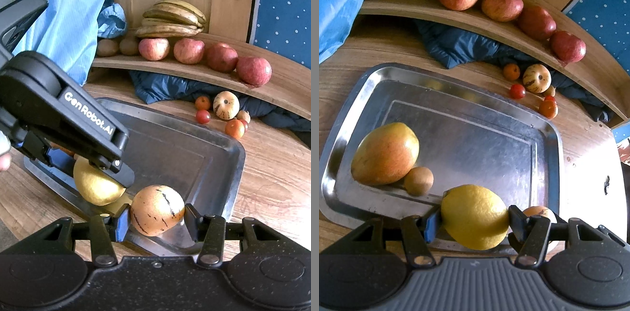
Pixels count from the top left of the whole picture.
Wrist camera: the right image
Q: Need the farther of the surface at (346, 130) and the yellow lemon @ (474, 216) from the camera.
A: the surface at (346, 130)
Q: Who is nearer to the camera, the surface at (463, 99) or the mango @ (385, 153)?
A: the mango @ (385, 153)
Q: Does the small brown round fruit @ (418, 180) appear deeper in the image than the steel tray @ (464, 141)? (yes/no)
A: no
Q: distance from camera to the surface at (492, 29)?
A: ~21.9 centimeters
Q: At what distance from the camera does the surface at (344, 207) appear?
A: ~13.6 centimeters
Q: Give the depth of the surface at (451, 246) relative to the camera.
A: ~15.9 centimeters
